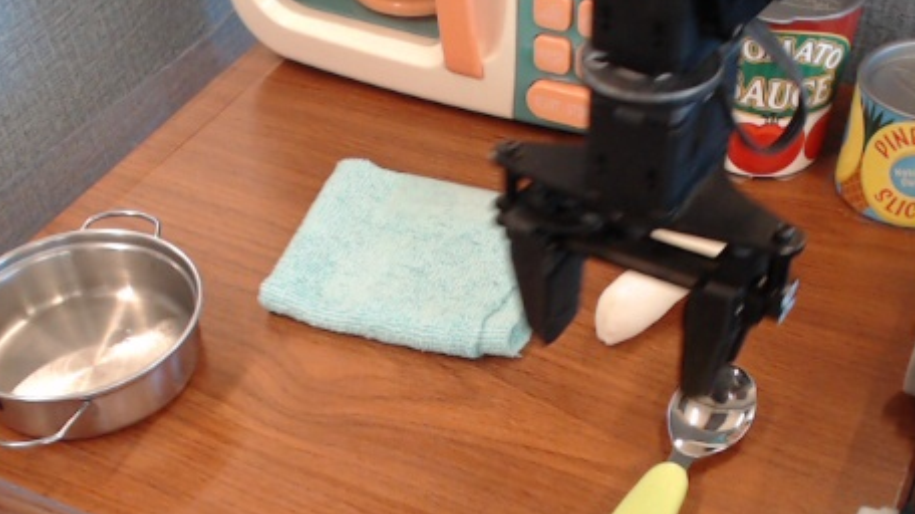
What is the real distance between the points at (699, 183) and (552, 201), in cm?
4.8
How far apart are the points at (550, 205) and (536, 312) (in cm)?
3.8
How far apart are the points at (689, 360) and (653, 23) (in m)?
0.110
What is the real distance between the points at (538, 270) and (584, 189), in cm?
3.4
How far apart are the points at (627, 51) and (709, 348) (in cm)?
9.6
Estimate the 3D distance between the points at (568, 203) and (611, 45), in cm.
7.4
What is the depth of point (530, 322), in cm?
41.3
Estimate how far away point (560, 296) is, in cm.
41.3
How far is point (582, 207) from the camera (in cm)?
39.9
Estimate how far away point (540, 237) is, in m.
0.383
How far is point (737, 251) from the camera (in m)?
0.364
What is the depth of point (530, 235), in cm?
38.5
